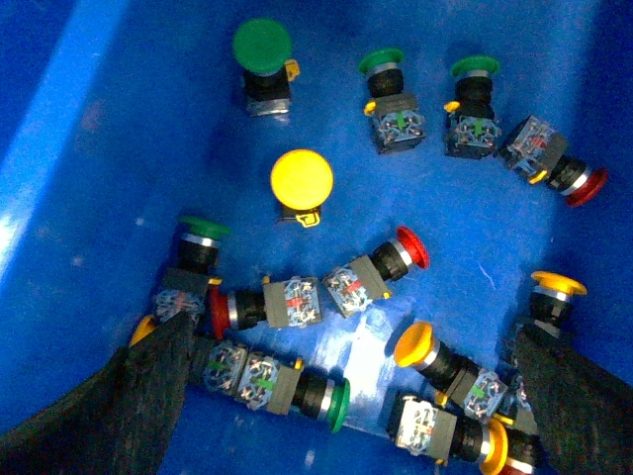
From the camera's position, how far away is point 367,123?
323 millimetres

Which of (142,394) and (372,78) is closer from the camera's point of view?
(142,394)

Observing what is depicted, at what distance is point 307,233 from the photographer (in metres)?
0.304

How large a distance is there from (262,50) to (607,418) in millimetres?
252

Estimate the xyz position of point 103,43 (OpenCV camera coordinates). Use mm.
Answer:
(-76, -71, 139)

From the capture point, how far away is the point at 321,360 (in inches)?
11.41

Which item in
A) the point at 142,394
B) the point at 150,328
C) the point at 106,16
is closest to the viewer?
the point at 142,394

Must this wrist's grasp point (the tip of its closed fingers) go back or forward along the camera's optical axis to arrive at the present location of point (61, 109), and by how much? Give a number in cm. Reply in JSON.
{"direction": "forward", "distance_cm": 3.1}

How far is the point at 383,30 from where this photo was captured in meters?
0.332

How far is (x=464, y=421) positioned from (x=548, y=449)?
206 millimetres

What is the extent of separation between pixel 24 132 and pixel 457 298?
0.925ft

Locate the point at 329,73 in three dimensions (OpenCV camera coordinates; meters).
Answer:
(0.011, -0.141, 0.326)

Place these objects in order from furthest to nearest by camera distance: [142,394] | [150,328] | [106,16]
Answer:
[150,328] → [106,16] → [142,394]

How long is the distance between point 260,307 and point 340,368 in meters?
0.075

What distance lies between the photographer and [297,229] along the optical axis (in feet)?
0.997

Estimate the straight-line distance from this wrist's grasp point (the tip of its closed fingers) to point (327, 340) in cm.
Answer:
19.7

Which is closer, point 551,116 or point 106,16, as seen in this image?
point 106,16

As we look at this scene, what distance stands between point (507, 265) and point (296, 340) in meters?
0.177

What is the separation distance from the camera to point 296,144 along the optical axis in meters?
0.315

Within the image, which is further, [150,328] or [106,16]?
[150,328]

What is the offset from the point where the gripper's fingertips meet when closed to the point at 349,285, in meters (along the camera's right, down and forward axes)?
(0.014, 0.008, 0.176)

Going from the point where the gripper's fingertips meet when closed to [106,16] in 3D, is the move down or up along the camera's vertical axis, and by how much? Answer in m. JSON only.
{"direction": "up", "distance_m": 0.102}

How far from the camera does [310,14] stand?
329 millimetres

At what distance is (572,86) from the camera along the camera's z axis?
328 millimetres

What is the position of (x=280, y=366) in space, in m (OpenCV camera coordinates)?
(-0.024, 0.082, 0.264)

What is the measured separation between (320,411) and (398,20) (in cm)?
31.7

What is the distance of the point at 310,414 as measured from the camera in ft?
0.882
